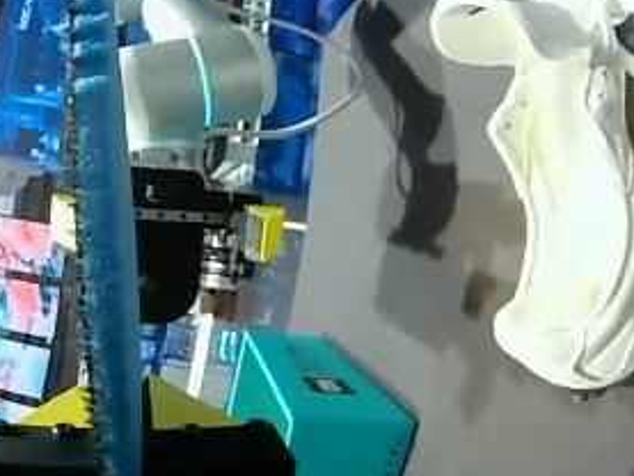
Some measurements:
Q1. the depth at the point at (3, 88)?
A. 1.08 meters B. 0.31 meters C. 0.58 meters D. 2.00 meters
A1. D. 2.00 meters

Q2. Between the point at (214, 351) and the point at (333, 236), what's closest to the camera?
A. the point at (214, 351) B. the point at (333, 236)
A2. B. the point at (333, 236)

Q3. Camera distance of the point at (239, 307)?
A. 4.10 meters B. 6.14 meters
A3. B. 6.14 meters

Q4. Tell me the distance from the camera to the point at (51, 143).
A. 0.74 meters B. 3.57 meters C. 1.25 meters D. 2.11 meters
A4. D. 2.11 meters

